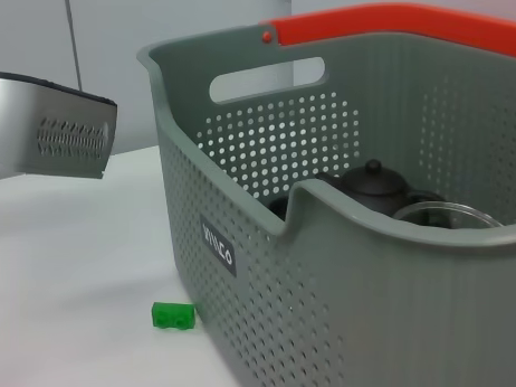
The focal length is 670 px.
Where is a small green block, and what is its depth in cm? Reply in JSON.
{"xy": [166, 314], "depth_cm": 49.7}
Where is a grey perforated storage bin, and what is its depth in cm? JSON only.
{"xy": [336, 294], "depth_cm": 28.7}
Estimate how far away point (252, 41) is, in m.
0.555
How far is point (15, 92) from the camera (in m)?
0.353
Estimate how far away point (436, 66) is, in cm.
54.5
